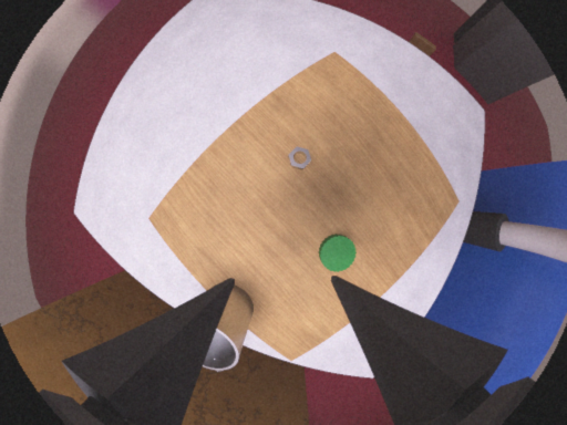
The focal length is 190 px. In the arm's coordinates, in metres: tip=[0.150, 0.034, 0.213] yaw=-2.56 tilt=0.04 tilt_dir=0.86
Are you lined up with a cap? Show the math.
Cap: pixel (337, 252)
Where the gripper would land: (285, 242)
Offset right in the picture: about 0.067 m
Offset up in the picture: about -0.011 m
Picture right, in the arm's axes = (cos(yaw), sin(yaw)) = (cos(-2.56), sin(-2.56)) = (-0.836, -0.549)
Picture up, in the arm's axes = (-sin(yaw), cos(yaw)) = (0.549, -0.836)
Move = offset right * picture right + offset up * picture up = 0.067 * (-0.836, -0.549) + (-0.011) * (0.549, -0.836) = (-0.062, -0.028) m
Target = tip + move = (0.150, 0.034) + (-0.062, -0.028) = (0.088, 0.006) m
Distance to move = sqrt((-0.062)^2 + (-0.028)^2) = 0.068 m
Lined up (within 0.02 m)? 0.068 >= 0.02, so no
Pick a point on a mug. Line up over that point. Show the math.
Mug: pixel (232, 330)
Where the gripper would land: (285, 242)
Offset right in the picture: about -0.056 m
Offset up in the picture: about -0.077 m
Picture right, in the arm's axes = (cos(yaw), sin(yaw)) = (cos(-2.56), sin(-2.56)) = (-0.836, -0.549)
Picture up, in the arm's axes = (-sin(yaw), cos(yaw)) = (0.549, -0.836)
Move = offset right * picture right + offset up * picture up = -0.056 * (-0.836, -0.549) + (-0.077) * (0.549, -0.836) = (0.005, 0.095) m
Target = tip + move = (0.150, 0.034) + (0.005, 0.095) = (0.155, 0.129) m
Distance to move = sqrt(0.005^2 + 0.095^2) = 0.095 m
Already lined up (within 0.02 m)? 0.095 >= 0.02, so no
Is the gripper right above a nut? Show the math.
Nut: pixel (299, 152)
Where the gripper would land: (285, 242)
Offset right in the picture: about 0.021 m
Offset up in the picture: about 0.118 m
Picture right, in the arm's axes = (cos(yaw), sin(yaw)) = (cos(-2.56), sin(-2.56)) = (-0.836, -0.549)
Picture up, in the arm's axes = (-sin(yaw), cos(yaw)) = (0.549, -0.836)
Move = offset right * picture right + offset up * picture up = 0.021 * (-0.836, -0.549) + 0.118 * (0.549, -0.836) = (0.047, -0.110) m
Target = tip + move = (0.150, 0.034) + (0.047, -0.110) = (0.197, -0.076) m
Distance to move = sqrt(0.047^2 + (-0.110)^2) = 0.120 m
Lined up (within 0.02 m)? 0.120 >= 0.02, so no
